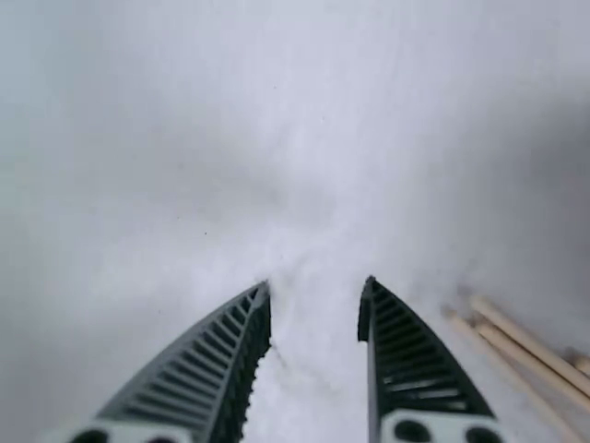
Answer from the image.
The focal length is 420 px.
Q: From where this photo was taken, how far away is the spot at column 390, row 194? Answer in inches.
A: 6.7 inches
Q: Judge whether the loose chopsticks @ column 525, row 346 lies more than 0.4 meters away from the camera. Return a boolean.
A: false
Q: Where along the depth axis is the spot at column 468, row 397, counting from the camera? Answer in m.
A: 0.084 meters
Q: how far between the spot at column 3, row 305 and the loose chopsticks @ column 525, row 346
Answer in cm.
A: 22.5 centimeters
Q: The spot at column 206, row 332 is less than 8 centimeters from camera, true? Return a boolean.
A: false
